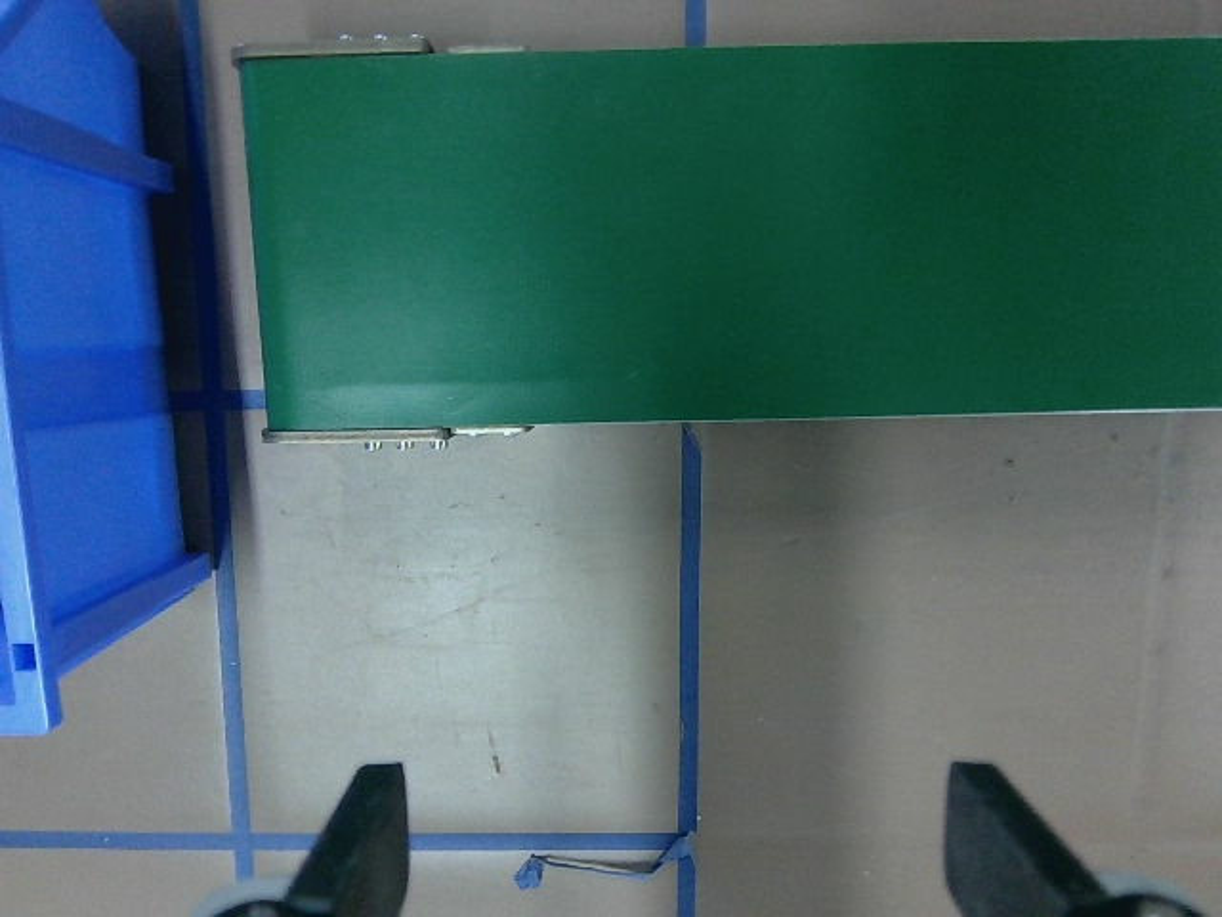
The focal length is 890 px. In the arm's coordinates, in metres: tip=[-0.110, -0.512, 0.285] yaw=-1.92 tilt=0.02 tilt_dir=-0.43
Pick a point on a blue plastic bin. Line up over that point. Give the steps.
Blue plastic bin: pixel (96, 562)
Spot straight below the gripper: (644, 521)
Gap right in the picture ≈ -0.232 m
Gap up in the picture ≈ 0.001 m
Picture right, in the arm's axes = (cos(yaw), sin(yaw)) = (cos(-1.92), sin(-1.92)) = (-0.342, -0.940)
Picture up, in the arm's axes = (-sin(yaw), cos(yaw)) = (0.940, -0.342)
Move = gap right × picture right + gap up × picture up = -0.232 × (-0.342, -0.940) + 0.001 × (0.940, -0.342) = (0.080, 0.218) m
Target = tip + move = (-0.110, -0.512) + (0.080, 0.218) = (-0.030, -0.294) m
Length of the move = √(0.080² + 0.218²) = 0.232 m
Already lined up (within 0.02 m)? 0.232 ≥ 0.02, so no
